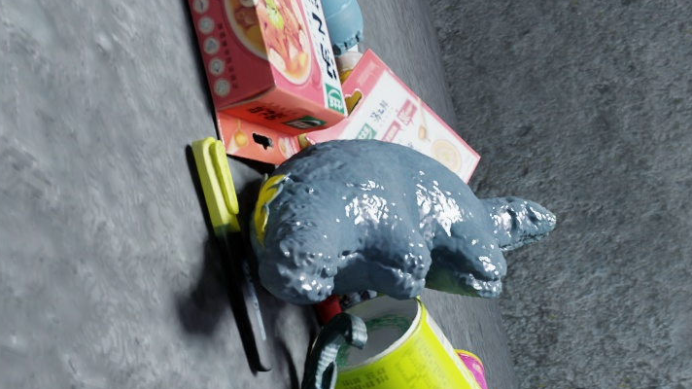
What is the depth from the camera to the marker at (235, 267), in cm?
45.8
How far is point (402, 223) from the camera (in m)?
0.511
